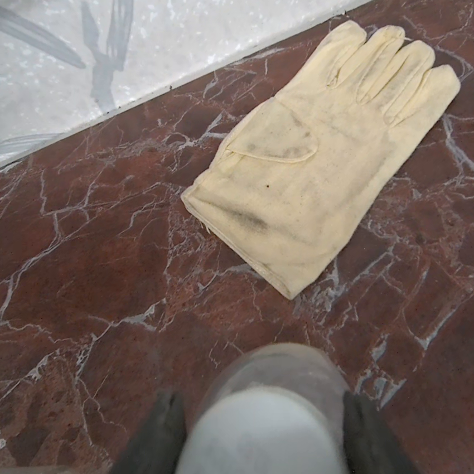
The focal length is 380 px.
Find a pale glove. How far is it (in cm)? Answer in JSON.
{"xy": [303, 165], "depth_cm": 31.6}
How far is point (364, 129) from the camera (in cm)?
32.1
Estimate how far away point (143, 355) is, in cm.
27.3
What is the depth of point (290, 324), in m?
0.261
